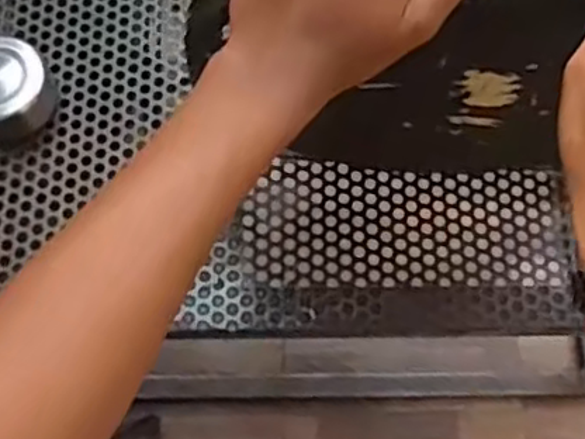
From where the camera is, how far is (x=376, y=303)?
73.8cm

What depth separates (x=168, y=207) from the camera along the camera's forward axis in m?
0.360

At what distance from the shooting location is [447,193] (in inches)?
30.38

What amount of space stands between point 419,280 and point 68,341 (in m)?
0.457

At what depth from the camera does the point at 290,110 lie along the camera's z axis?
1.266 ft

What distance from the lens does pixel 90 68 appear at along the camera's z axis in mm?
798

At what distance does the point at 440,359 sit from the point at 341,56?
117.6 centimetres

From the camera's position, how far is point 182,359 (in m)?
1.444

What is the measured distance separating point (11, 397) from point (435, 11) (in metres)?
0.240

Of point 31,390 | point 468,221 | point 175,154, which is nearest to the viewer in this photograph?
point 31,390

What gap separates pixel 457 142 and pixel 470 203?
0.057 meters

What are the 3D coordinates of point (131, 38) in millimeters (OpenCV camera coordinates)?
(-153, -174, 812)

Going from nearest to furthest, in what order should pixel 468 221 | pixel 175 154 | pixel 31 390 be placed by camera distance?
1. pixel 31 390
2. pixel 175 154
3. pixel 468 221

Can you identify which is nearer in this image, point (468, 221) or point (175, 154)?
point (175, 154)

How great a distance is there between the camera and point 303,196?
76.7 centimetres

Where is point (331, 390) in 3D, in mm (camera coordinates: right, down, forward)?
(65, 273, 1433)

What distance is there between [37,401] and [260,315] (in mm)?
422

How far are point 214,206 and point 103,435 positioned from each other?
100 millimetres

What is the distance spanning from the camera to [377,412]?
4.682 ft

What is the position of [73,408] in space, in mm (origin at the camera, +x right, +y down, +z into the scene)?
(-80, 68, 326)

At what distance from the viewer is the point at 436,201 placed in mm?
770

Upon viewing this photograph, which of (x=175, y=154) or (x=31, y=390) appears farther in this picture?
(x=175, y=154)
